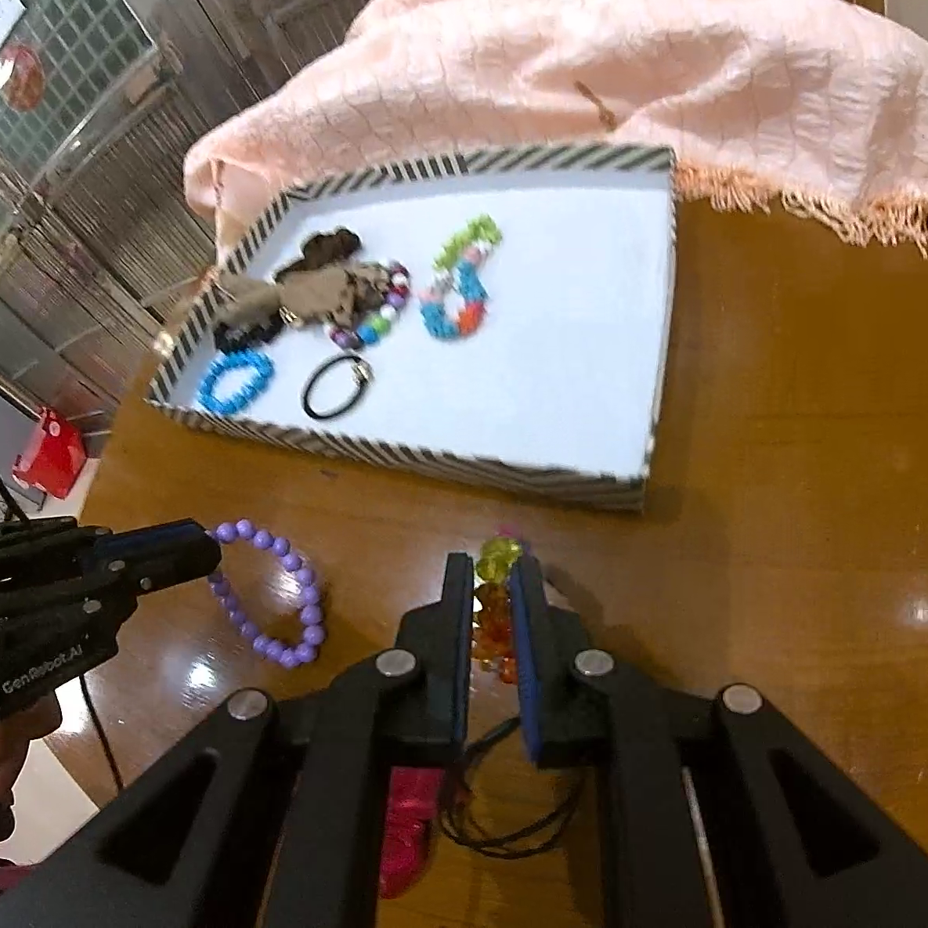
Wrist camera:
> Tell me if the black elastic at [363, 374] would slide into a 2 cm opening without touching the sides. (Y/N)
N.
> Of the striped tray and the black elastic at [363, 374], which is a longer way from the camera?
The black elastic.
